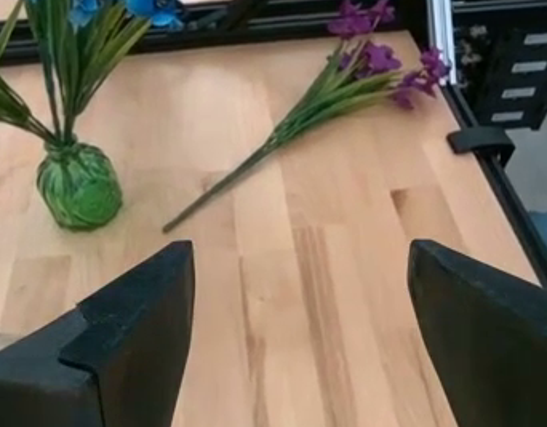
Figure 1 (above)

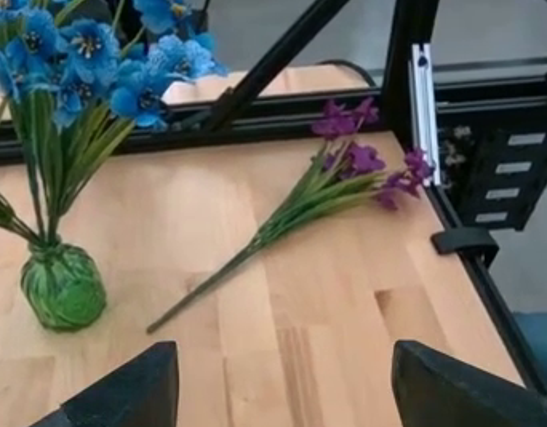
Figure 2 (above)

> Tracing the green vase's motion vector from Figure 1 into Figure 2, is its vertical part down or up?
Down.
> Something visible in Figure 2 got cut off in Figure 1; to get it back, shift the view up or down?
Up.
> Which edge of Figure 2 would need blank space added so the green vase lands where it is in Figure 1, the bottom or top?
Bottom.
